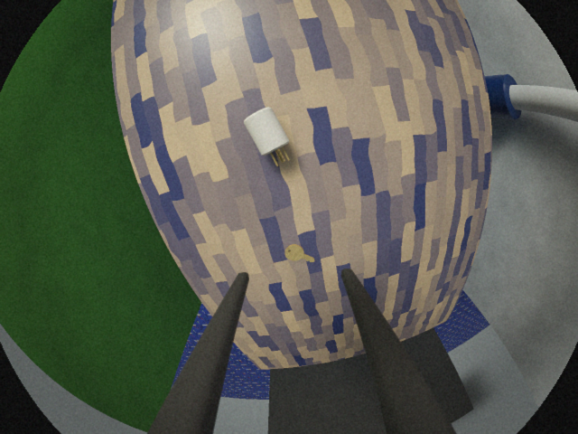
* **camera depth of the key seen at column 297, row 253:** 0.26 m
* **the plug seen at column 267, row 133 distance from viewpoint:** 0.17 m
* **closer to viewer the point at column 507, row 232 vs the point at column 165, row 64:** the point at column 165, row 64
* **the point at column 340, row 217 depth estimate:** 0.24 m
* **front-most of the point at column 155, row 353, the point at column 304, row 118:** the point at column 304, row 118
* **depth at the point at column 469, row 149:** 0.20 m
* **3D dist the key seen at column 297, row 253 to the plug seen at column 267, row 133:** 0.16 m
